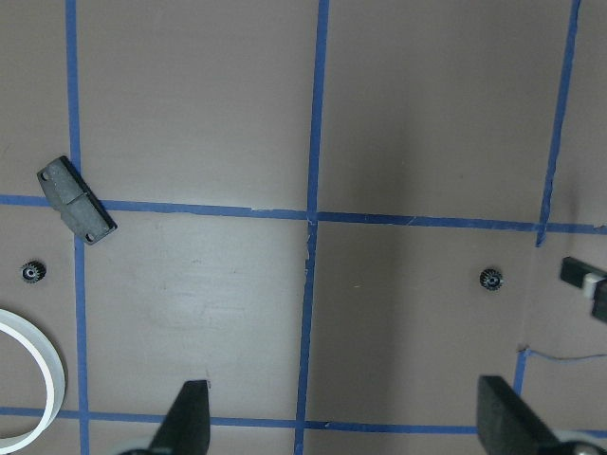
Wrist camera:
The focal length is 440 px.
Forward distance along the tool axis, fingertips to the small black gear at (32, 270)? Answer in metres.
Counting only the direction the gripper points, the small black gear at (32, 270) is ahead of the jaw tips by 0.288 m.
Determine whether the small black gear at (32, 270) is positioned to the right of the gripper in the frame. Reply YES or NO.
NO
